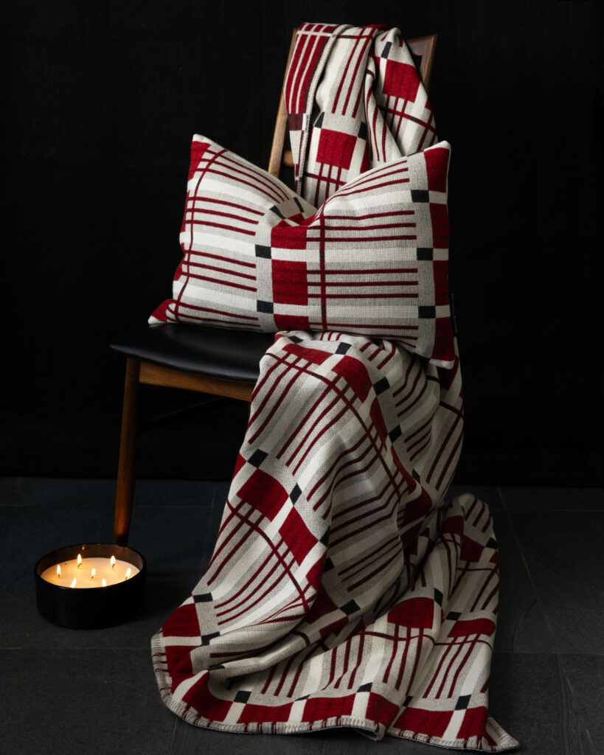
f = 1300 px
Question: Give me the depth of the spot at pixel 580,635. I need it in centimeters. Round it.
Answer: 272 centimeters

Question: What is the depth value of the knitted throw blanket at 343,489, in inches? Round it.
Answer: 102 inches

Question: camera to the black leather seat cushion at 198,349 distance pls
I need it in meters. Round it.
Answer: 2.75 meters

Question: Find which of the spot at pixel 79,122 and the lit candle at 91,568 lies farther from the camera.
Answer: the spot at pixel 79,122

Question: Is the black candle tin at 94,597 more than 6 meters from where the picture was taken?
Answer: no

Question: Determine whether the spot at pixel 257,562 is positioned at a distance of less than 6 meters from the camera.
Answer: yes

